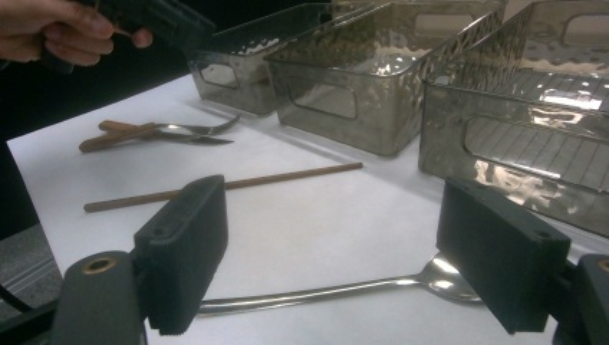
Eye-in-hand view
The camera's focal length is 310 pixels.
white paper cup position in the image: not in frame
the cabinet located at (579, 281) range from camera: no cabinet in view
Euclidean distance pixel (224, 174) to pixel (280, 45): 6.6 in
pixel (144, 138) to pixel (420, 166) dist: 12.6 in
